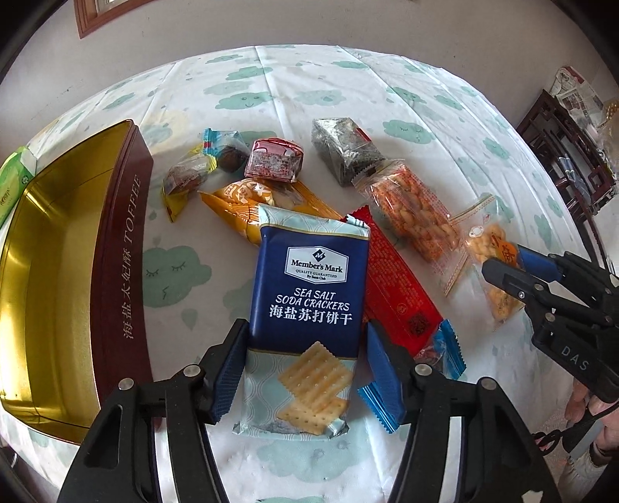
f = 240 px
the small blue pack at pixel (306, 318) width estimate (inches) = 2
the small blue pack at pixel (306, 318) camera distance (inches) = 4
